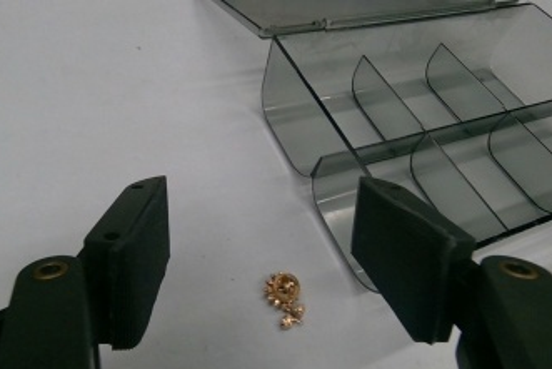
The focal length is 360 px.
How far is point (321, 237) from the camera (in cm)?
16.8
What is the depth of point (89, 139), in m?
0.179
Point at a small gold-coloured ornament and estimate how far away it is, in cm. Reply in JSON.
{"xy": [282, 299], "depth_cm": 14.6}
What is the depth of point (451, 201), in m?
0.171
